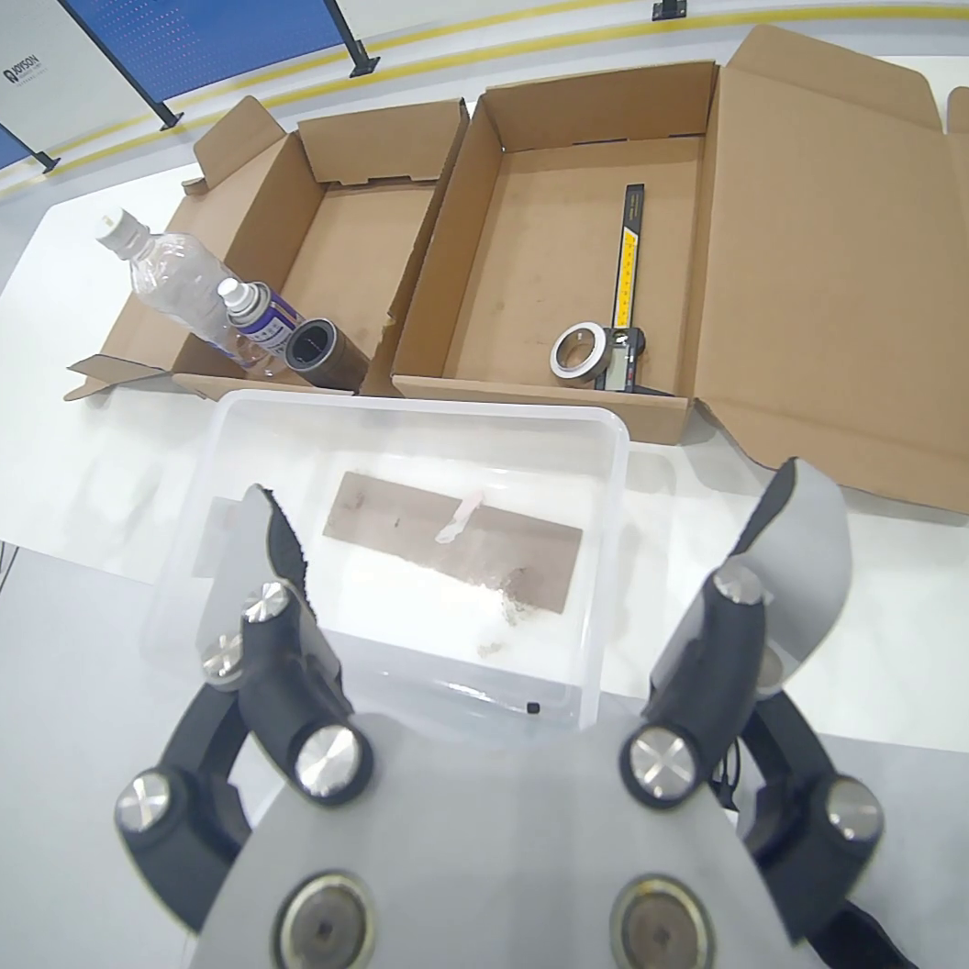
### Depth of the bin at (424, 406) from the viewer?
0.287 m

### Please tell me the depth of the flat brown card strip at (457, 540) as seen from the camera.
0.341 m

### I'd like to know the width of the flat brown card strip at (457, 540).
0.058 m

